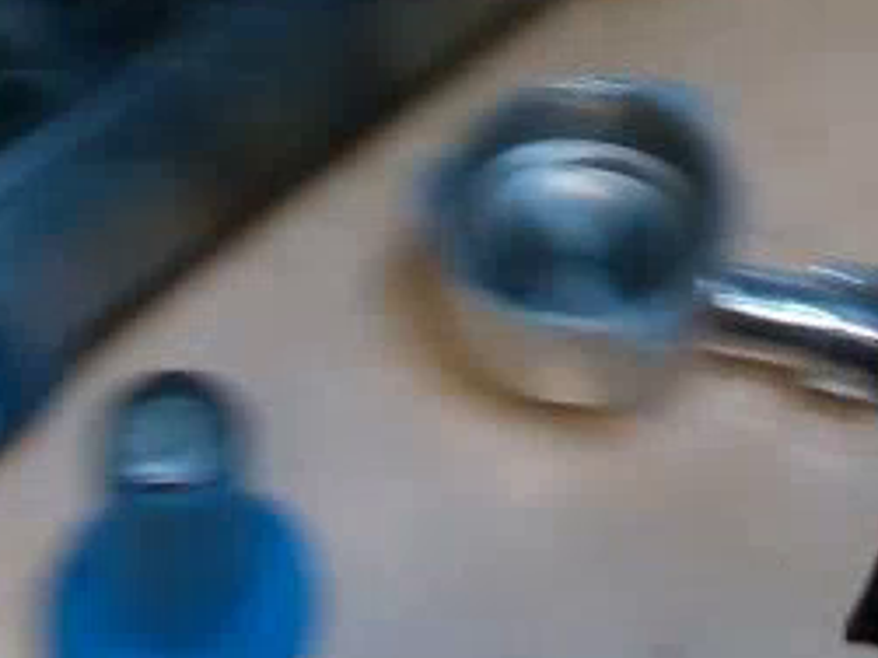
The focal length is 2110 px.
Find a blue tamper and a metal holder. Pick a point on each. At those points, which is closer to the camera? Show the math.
Blue tamper: pixel (180, 572), depth ≈ 35.1 cm
Metal holder: pixel (582, 239), depth ≈ 42.5 cm
Comparison: 35.1 < 42.5
Closer to the camera: blue tamper
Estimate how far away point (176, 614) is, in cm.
36.2
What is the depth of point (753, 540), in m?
0.40
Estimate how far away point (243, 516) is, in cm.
35.3
